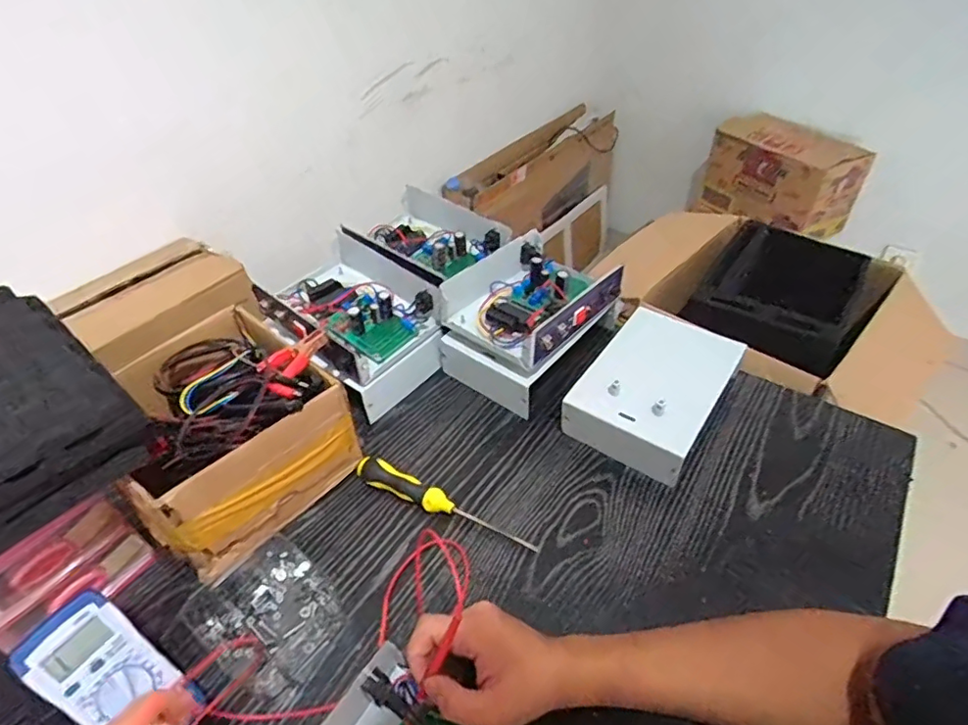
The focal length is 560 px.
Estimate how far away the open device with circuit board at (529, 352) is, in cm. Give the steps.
Opposite edges: (621, 266), (508, 410)
Real span parallel to the image plane ≈ 23.9 cm
Span in the image = √((621 − 508)² + (410 − 266)²) = 183 px
Distance from the camera = focal length × real span ÷ span in the image = 560 × 23.9 ÷ 183 = 73.1 cm
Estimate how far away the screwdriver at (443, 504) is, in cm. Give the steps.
Opposite edges: (358, 463), (538, 553)
Real span parallel to the image plane ≈ 21.1 cm
Span in the image = √((538 − 358)² + (553 − 463)²) = 201 px
Distance from the camera = focal length × real span ÷ span in the image = 560 × 21.1 ÷ 201 = 58.8 cm
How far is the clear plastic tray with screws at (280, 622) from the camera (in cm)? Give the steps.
Opposite edges: (201, 586), (291, 704)
Real span parallel to the image plane ≈ 13.8 cm
Span in the image = √((291 − 201)² + (704 − 586)²) = 148 px
Distance from the camera = focal length × real span ÷ span in the image = 560 × 13.8 ÷ 148 = 52.2 cm
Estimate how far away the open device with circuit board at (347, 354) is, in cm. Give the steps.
Opposite edges: (254, 283), (390, 410)
Real span parallel to the image plane ≈ 24.4 cm
Span in the image = √((390 − 254)² + (410 − 283)²) = 186 px
Distance from the camera = focal length × real span ÷ span in the image = 560 × 24.4 ÷ 186 = 73.5 cm
